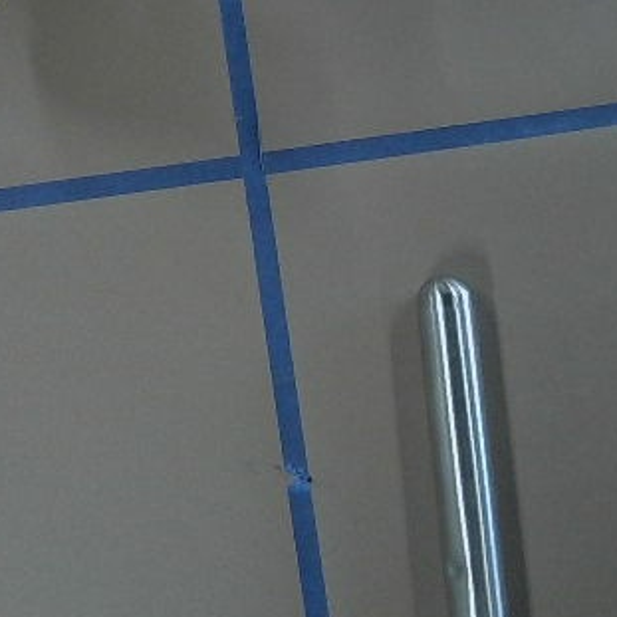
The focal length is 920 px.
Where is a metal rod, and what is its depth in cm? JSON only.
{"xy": [451, 332], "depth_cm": 38.4}
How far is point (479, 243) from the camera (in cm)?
39.9
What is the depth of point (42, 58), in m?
0.395
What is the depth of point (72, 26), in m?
0.396
